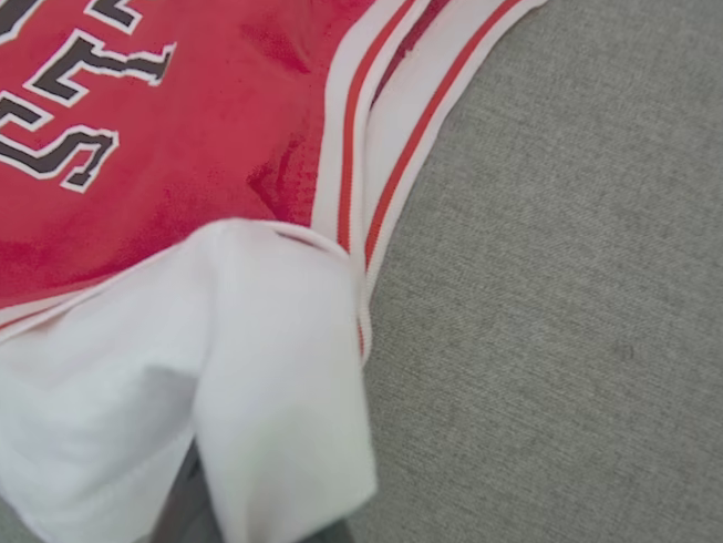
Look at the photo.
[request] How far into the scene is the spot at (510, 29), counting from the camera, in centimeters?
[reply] 19.3 cm
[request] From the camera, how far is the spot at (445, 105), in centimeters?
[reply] 18.1 cm
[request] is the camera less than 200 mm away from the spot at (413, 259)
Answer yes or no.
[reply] Yes
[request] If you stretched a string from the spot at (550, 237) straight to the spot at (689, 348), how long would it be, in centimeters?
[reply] 5.0 cm
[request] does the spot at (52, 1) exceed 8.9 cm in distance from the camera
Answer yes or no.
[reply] Yes
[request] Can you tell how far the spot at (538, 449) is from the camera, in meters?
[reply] 0.165 m
